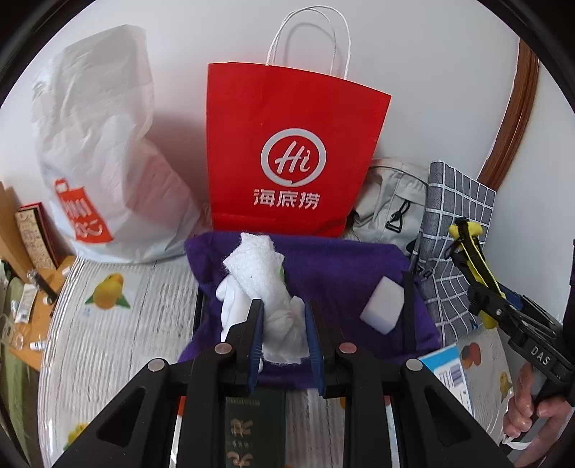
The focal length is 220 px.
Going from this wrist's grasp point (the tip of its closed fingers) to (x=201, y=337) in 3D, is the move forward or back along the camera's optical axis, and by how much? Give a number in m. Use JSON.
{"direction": "forward", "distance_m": 0.087}

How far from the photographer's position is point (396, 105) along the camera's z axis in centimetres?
31.6

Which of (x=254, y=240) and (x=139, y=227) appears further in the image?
(x=139, y=227)

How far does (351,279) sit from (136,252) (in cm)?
33.0

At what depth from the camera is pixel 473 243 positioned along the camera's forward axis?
13.2 cm

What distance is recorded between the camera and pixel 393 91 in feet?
0.967

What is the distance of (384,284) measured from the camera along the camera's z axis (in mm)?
311

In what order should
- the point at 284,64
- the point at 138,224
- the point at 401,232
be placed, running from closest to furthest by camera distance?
the point at 138,224
the point at 284,64
the point at 401,232

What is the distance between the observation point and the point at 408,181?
321mm

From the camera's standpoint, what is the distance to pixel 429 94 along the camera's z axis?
29.0 cm

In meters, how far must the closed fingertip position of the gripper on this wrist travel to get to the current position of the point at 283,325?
0.015

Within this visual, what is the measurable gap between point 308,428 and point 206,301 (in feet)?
0.655

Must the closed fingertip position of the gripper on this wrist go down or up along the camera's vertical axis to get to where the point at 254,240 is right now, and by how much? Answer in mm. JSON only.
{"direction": "up", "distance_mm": 41}

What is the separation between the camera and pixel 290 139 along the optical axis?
247 mm

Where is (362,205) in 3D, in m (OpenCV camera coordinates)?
(0.139, -0.079, 0.369)

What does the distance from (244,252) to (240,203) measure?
189 millimetres

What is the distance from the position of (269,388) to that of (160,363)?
142mm

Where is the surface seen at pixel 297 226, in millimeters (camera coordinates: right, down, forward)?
(22, -38, 352)

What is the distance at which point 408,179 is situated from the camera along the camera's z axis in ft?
1.047

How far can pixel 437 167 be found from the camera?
0.278 m

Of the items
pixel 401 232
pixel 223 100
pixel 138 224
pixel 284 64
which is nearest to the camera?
pixel 223 100

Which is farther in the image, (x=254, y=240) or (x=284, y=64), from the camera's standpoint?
(x=284, y=64)

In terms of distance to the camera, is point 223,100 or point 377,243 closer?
point 223,100

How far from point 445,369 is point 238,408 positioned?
0.252 m

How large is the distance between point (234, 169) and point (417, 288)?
1.100 feet

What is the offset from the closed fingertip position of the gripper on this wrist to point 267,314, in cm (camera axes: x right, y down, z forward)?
(-0.9, 0.2, -0.9)

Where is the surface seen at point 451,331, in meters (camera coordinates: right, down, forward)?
(0.284, 0.137, 0.275)
